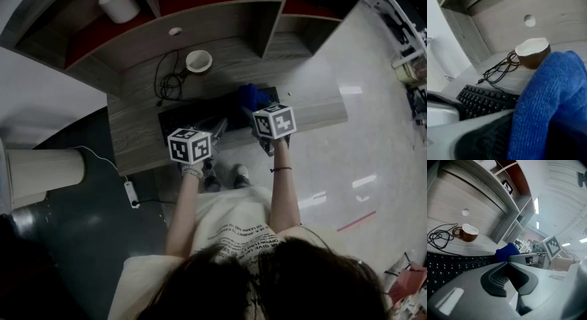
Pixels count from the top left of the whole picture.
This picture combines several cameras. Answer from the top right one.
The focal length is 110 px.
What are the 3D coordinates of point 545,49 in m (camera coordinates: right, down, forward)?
(0.098, -0.079, 0.262)

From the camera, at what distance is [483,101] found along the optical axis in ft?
0.870

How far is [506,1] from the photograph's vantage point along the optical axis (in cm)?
36.6

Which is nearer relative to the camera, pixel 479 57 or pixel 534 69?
pixel 534 69

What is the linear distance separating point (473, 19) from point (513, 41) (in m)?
0.266

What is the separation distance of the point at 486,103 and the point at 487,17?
41.6 centimetres

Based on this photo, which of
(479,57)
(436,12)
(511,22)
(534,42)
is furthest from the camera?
(436,12)

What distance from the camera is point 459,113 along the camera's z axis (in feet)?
0.434

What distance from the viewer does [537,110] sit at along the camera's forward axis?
0.240 ft

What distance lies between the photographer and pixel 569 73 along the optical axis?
85 millimetres

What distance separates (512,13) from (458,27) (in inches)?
10.91

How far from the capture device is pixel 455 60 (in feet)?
4.005

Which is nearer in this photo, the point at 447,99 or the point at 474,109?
the point at 447,99

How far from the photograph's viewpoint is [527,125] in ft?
0.238

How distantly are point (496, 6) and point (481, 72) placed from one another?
29.2 centimetres

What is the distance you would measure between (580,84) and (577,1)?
30.7 centimetres

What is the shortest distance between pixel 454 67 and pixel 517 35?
3.902ft

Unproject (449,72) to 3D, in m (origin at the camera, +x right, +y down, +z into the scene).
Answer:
(-0.910, -0.094, 1.693)

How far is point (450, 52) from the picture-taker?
1158mm

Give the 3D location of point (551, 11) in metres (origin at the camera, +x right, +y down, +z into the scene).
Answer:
(0.145, -0.229, 0.298)

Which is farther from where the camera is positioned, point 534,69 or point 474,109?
point 534,69

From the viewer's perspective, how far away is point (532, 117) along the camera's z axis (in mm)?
73

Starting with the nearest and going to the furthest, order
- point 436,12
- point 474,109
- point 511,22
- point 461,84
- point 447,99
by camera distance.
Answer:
point 447,99, point 474,109, point 511,22, point 461,84, point 436,12
